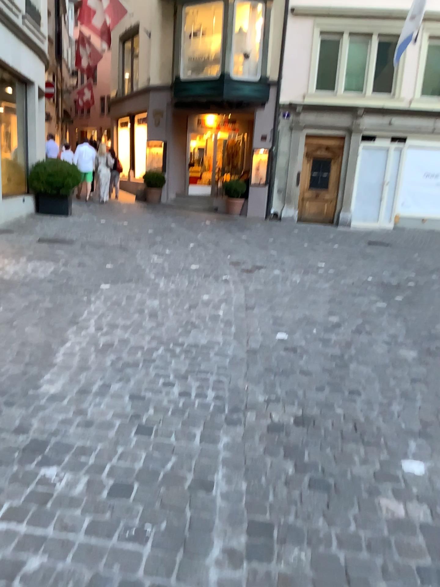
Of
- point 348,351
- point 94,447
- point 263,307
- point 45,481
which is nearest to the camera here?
point 45,481

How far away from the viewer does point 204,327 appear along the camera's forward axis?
3785 mm

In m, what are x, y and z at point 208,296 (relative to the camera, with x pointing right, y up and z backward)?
(-0.10, -0.08, -4.64)

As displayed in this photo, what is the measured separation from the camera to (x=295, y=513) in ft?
5.92

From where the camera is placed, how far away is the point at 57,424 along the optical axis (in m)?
2.28

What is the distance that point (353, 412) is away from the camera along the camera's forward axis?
2.60m

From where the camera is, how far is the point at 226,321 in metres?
3.98

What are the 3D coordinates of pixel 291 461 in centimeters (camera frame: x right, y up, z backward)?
(32, -76, -213)

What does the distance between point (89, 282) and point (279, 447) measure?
10.1 feet

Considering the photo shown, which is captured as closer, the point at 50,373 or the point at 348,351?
the point at 50,373

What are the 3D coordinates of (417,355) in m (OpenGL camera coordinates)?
(1.41, -0.49, -3.45)

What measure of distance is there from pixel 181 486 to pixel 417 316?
10.3ft

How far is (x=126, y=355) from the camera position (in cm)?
314

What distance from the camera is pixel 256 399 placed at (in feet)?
8.85

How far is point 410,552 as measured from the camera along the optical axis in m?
1.66

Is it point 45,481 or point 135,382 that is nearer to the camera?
point 45,481

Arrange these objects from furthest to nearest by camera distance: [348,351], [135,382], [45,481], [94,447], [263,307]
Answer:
[263,307] > [348,351] > [135,382] > [94,447] > [45,481]

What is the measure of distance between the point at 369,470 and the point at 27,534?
1369 millimetres

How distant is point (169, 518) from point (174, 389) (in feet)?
3.35

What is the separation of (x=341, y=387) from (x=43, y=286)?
2885 millimetres

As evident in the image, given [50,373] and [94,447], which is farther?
[50,373]

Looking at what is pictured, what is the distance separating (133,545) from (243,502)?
0.45 meters

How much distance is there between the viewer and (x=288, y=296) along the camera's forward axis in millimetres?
4793
